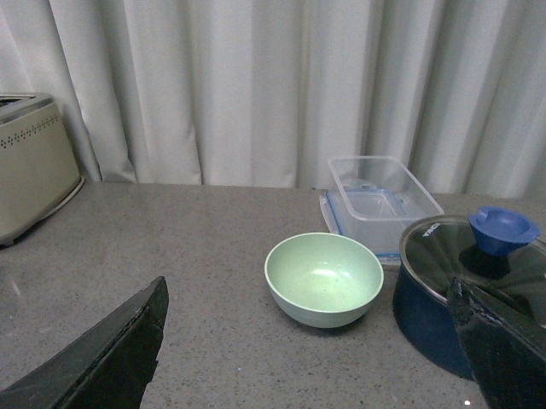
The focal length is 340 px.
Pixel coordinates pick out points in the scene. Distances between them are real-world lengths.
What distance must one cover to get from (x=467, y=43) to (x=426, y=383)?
53.1 cm

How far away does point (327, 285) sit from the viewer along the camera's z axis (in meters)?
0.441

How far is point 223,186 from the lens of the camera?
70.7 cm

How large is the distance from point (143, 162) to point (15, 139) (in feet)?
0.727

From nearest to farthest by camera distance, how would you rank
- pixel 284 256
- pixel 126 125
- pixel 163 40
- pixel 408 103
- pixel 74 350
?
1. pixel 74 350
2. pixel 284 256
3. pixel 163 40
4. pixel 408 103
5. pixel 126 125

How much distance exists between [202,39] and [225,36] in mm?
43

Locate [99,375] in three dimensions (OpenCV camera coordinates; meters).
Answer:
(-0.035, 0.034, 0.068)

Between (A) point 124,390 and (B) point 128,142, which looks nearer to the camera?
(A) point 124,390

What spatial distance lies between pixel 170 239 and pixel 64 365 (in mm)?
495

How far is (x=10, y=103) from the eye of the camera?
0.598 m

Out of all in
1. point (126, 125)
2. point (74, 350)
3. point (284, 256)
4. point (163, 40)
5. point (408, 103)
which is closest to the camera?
point (74, 350)

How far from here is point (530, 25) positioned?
55.1cm

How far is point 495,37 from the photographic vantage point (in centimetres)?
53.7

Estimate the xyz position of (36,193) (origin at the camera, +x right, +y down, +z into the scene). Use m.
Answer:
(-0.400, -0.025, 0.568)

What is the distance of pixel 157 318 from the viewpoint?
0.091 m

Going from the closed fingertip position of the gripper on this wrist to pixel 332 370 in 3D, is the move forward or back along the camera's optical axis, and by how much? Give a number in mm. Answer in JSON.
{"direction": "forward", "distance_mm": 245}

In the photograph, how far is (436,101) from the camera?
63.0 cm

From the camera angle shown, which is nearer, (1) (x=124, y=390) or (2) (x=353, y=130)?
(1) (x=124, y=390)

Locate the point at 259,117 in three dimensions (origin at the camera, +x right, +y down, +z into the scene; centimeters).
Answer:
(-2.5, -16.6, 61.6)

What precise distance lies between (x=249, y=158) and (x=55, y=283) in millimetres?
383

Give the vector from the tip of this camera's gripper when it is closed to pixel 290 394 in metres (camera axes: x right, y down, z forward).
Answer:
(0.008, 0.156, 0.223)

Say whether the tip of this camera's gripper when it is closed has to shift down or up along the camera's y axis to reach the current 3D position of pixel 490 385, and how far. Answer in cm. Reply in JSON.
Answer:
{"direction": "down", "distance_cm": 2.1}

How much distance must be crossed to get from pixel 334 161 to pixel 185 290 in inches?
14.84

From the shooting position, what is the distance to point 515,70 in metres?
0.589

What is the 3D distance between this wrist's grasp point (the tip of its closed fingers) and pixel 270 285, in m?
0.279

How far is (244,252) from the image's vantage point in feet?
1.686

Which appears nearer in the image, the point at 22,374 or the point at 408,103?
the point at 22,374
